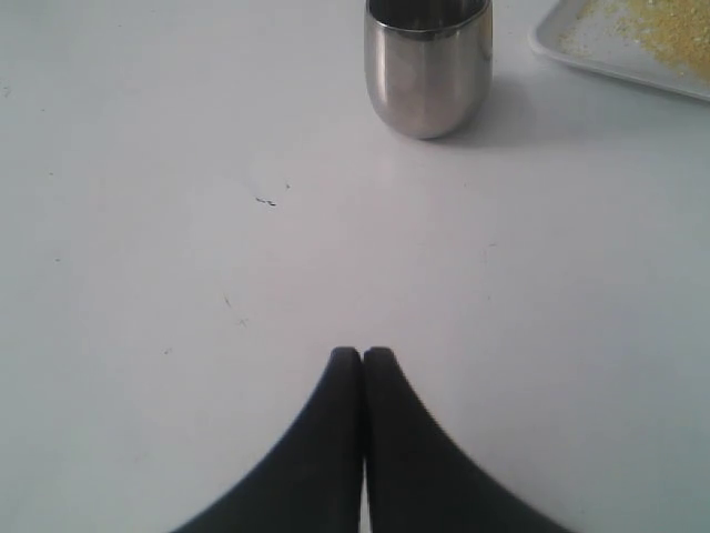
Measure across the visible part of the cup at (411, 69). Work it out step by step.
Physical size ≈ 7.4 cm
Endpoints: (365, 69), (492, 69)
Apparent size = 492 − 365 = 127 px
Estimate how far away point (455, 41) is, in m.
0.284
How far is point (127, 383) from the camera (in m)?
0.246
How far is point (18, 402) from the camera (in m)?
0.245
